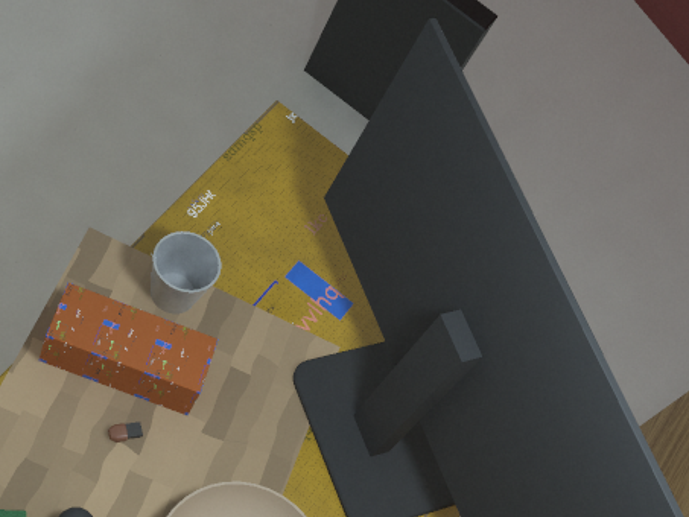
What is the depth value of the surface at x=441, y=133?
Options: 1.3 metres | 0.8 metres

1.3 metres

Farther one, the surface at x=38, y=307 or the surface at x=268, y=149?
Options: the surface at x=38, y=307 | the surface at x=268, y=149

the surface at x=38, y=307

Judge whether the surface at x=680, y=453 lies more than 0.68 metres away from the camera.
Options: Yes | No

Yes

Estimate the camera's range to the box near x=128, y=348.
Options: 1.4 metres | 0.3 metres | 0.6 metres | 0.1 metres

1.4 metres

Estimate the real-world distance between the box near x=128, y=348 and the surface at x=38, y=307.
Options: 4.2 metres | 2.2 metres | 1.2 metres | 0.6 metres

1.2 metres

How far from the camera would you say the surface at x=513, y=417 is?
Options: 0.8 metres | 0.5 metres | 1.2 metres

1.2 metres

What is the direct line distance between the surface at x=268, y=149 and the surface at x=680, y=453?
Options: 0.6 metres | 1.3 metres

0.6 metres

